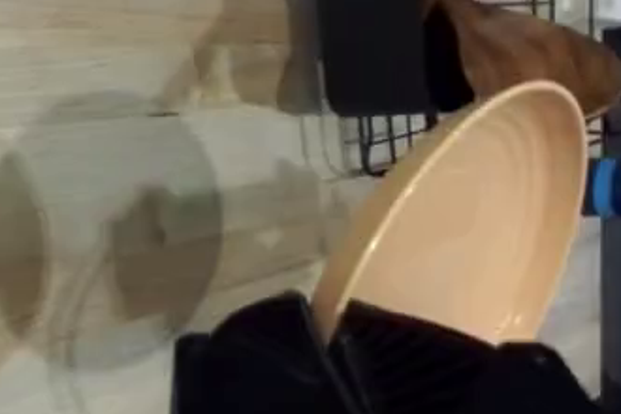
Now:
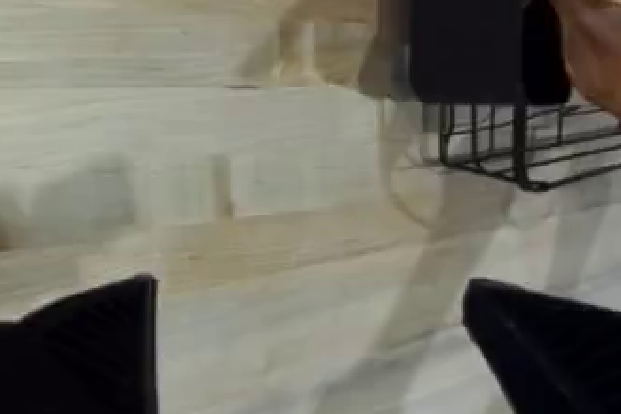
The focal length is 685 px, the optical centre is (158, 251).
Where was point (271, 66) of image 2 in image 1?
[190, 92]
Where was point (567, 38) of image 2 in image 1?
[464, 46]
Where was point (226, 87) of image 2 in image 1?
[147, 116]
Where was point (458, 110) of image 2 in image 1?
[375, 120]
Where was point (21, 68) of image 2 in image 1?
out of view
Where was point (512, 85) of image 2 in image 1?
[420, 94]
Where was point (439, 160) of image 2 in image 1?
[362, 170]
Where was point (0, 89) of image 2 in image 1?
out of view
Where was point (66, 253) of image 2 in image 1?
out of view
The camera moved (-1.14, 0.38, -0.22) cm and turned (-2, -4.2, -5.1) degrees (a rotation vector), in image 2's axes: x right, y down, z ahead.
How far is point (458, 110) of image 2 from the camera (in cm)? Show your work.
Match in image 1: (375, 120)
Lens distortion: small
Without the rotation = (375, 120) rotated by (2, 4.2, 5.1) degrees = (446, 114)
Shift in x = 446 - 458 = -12 px
Pixels from centre = 446 - 158 = 288 px
Depth = (focal length · move right - pixels from centre · move ahead) / shift = (685 · (-1.14) - 288 · (-0.22)) / (-12) = (-780.9 - (-63.36)) / (-12) = -717.54 / (-12) = 59.8 cm
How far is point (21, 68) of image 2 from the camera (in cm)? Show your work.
Match in image 1: out of view, so can't triangulate
Depth ≈ 38.7 cm
